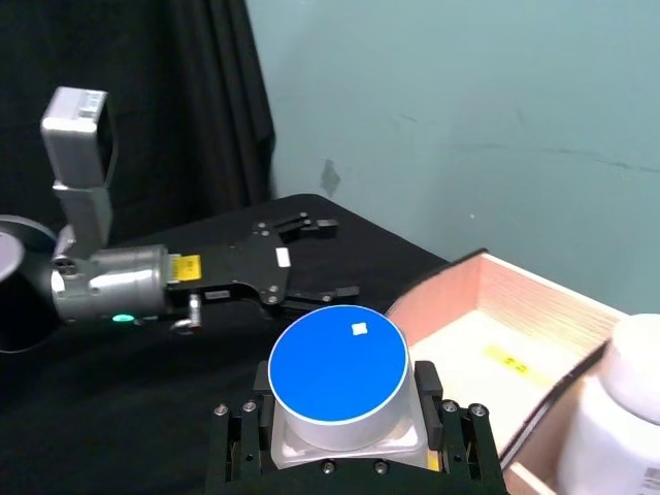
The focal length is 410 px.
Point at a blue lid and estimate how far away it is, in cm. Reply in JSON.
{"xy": [337, 363], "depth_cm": 13.3}
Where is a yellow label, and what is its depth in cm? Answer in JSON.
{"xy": [187, 267], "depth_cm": 32.2}
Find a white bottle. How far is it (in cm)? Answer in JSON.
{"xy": [611, 456], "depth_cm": 15.9}
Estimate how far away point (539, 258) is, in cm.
45.2
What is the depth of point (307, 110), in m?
0.777
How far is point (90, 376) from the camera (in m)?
0.425
